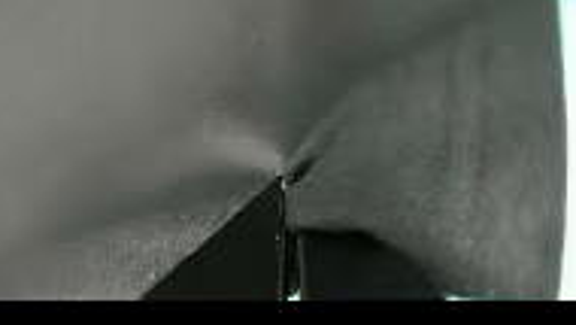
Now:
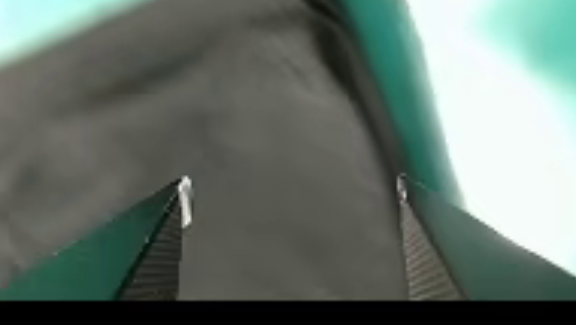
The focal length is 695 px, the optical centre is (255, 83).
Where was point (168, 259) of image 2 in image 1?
on the gripper
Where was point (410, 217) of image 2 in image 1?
on the gripper
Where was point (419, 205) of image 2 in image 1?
on the gripper
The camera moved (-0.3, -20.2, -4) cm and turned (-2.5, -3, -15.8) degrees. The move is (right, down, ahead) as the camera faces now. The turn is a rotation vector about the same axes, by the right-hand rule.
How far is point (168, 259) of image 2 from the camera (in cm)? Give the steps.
Same point in image 1: it moves with the camera, so can't triangulate
Depth by eye ≈ 17.7 cm
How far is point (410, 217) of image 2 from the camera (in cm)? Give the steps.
Same point in image 1: it moves with the camera, so can't triangulate
Depth by eye ≈ 17.6 cm
